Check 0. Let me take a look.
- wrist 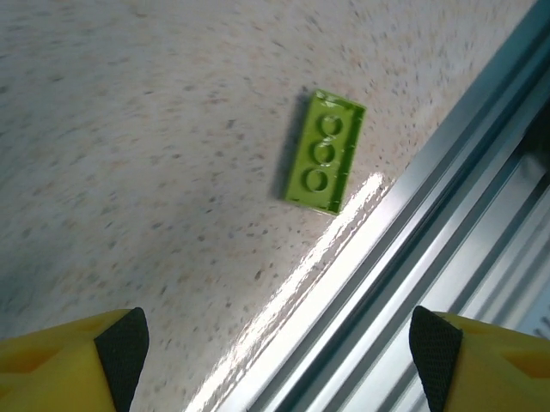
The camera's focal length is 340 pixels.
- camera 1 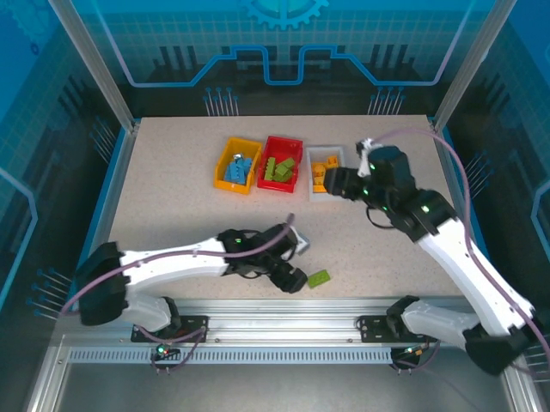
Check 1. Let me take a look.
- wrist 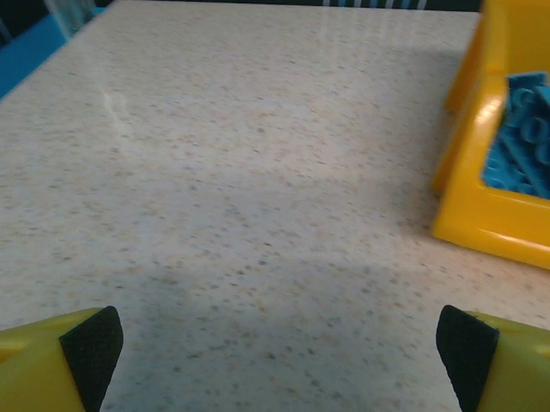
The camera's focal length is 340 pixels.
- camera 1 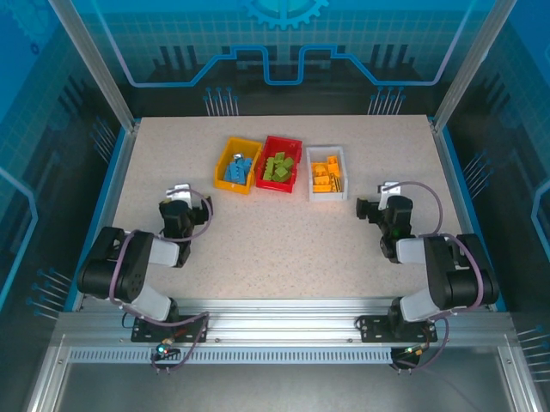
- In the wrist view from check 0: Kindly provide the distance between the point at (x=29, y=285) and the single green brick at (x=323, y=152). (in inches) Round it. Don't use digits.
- Seven inches
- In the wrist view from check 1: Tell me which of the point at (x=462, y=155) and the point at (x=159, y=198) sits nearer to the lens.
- The point at (x=462, y=155)
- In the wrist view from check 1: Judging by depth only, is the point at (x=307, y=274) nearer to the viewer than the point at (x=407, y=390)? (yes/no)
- No
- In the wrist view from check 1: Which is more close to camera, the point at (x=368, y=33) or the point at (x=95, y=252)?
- The point at (x=95, y=252)
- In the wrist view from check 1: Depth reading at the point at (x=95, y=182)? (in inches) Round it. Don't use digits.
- Eight inches
